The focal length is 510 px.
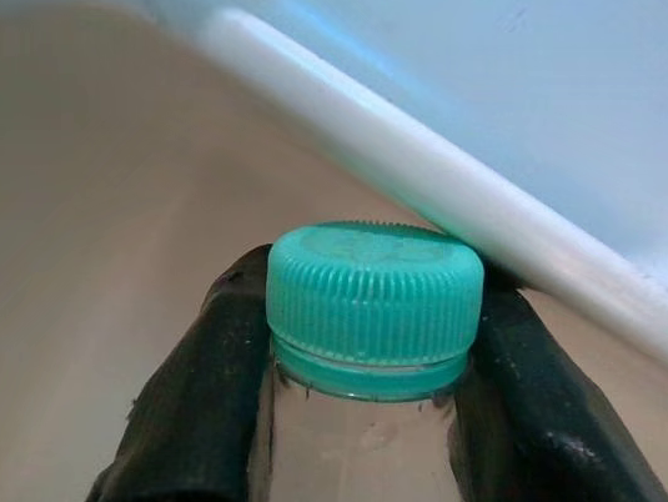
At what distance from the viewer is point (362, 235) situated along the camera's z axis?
0.242 feet

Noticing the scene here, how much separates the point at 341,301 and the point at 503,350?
2.2cm

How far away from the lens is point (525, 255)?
6.7 cm

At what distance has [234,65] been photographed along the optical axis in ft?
0.198

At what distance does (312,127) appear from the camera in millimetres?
65

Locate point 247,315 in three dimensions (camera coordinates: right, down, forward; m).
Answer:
(-0.012, 0.009, 0.068)

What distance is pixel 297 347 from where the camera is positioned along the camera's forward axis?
0.065 m

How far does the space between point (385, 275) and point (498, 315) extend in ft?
0.061

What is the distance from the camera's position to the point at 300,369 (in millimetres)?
66

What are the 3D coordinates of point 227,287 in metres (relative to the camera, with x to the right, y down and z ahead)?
(-0.016, 0.006, 0.075)

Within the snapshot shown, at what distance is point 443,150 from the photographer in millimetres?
65

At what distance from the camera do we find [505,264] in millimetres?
71

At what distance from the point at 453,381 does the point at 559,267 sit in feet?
0.068

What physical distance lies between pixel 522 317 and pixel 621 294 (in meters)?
0.012

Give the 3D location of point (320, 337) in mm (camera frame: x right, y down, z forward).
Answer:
(-2, 11, 63)

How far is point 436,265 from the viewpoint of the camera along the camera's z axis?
6.4cm

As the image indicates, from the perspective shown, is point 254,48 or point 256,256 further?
point 256,256

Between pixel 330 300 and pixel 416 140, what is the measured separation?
0.023 metres
